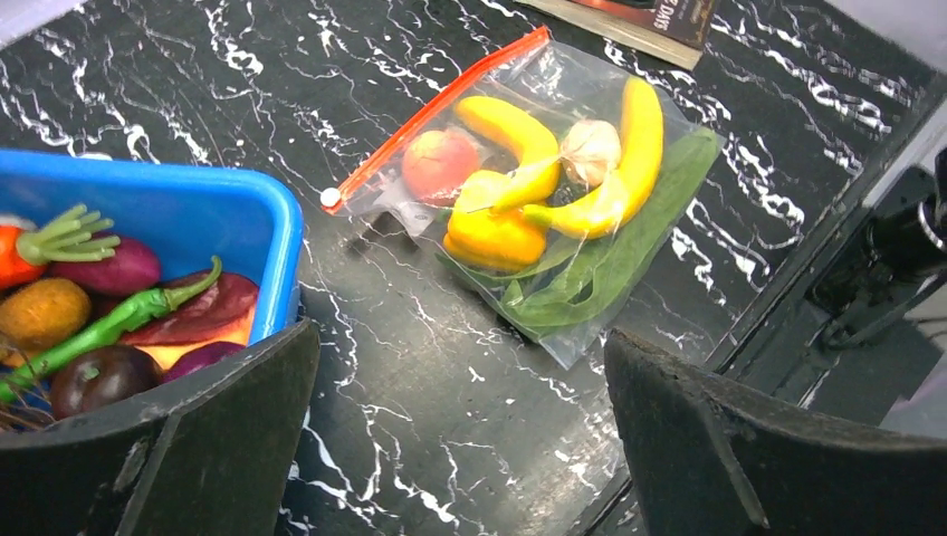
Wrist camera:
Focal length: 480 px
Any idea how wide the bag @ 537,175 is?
For the bag @ 537,175, the width is 0.226 m.
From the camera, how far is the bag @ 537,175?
The depth of the bag @ 537,175 is 0.353 m.
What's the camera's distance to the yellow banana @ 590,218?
The distance between the lens and the yellow banana @ 590,218 is 0.344 m.
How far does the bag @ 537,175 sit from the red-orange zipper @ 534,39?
A string stretched from the red-orange zipper @ 534,39 to the bag @ 537,175 would measure 0.160 m.
